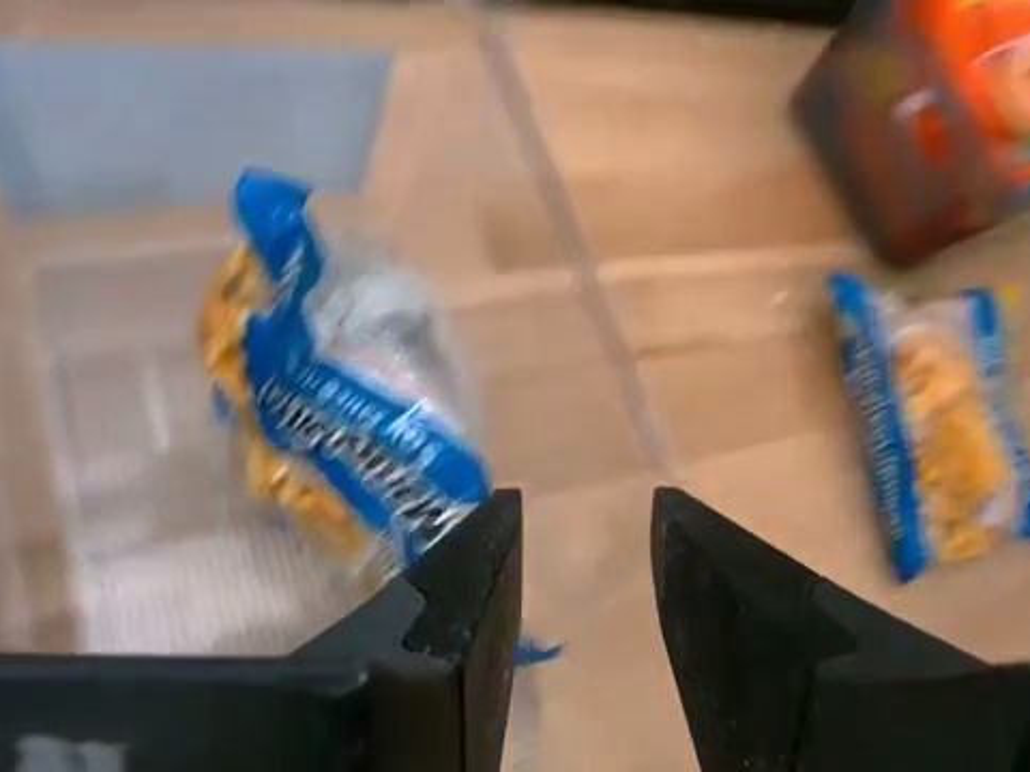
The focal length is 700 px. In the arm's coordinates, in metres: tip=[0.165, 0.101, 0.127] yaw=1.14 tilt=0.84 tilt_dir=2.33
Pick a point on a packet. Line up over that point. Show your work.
Packet: pixel (988, 108)
Going straight down, the gripper lands at: (389, 609)
Error right in the image ≈ 0.228 m
Error up in the image ≈ 0.212 m
Image right, in the arm's axes = (cos(yaw), sin(yaw)) = (cos(1.14), sin(1.14)) = (0.418, 0.909)
Image up, in the arm's axes = (-sin(yaw), cos(yaw)) = (-0.909, 0.418)
Move = error right * image right + error up * image up = 0.228 * (0.418, 0.909) + 0.212 * (-0.909, 0.418) = (-0.097, 0.296) m
Goal = tip + move = (0.165, 0.101) + (-0.097, 0.296) = (0.068, 0.397) m
Length of the move = sqrt((-0.097)^2 + 0.296^2) = 0.311 m
Lined up before the move (within 0.02 m)? 0.311 >= 0.02, so no
